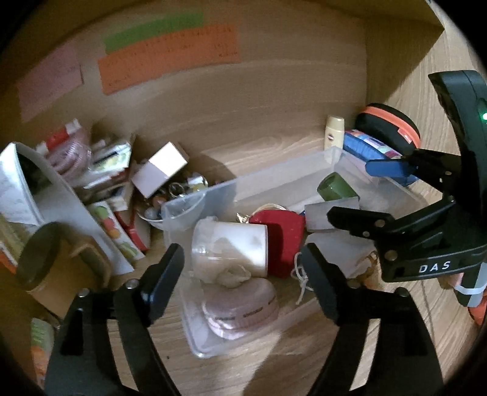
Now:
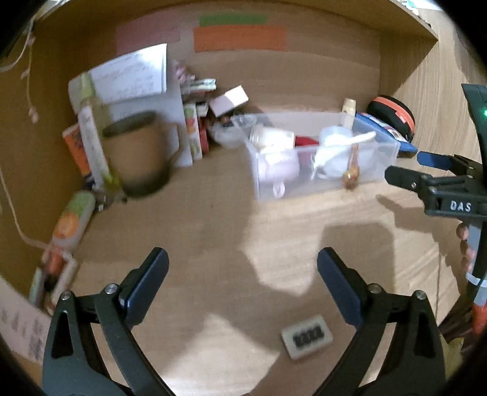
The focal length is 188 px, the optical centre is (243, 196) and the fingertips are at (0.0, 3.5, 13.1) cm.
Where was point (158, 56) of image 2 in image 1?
[13, 167]
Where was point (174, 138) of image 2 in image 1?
[95, 256]
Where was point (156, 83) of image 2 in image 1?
[28, 211]
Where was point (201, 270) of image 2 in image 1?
out of view
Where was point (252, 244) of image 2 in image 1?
out of view
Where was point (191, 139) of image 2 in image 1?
[119, 242]
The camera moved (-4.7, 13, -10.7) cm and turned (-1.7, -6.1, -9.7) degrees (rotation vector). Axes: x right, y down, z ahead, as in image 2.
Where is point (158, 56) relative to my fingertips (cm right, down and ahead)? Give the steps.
Match in image 1: (13, 167)
Lens distortion: too large to triangulate
Estimated depth ≈ 17.3 cm
Right of the camera ≈ -11.0 cm
Down from the camera ≈ -18.2 cm
Offset = (right, down, depth) − fingertips = (-11.0, -18.2, 17.3) − (0.0, 3.5, 13.1) = (-11.0, -21.7, 4.2) cm
Between the fingers? no
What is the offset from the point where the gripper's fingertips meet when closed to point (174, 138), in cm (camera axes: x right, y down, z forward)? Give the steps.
Match in image 1: (95, 256)
Lens distortion: too large to triangulate
Estimated depth ≈ 28.5 cm
Right of the camera ≈ -11.3 cm
Down from the camera ≈ -9.5 cm
Offset = (right, down, depth) − fingertips = (-11.3, -9.5, 28.5) − (0.0, 3.5, 13.1) = (-11.3, -13.0, 15.4) cm
Between the fingers? no
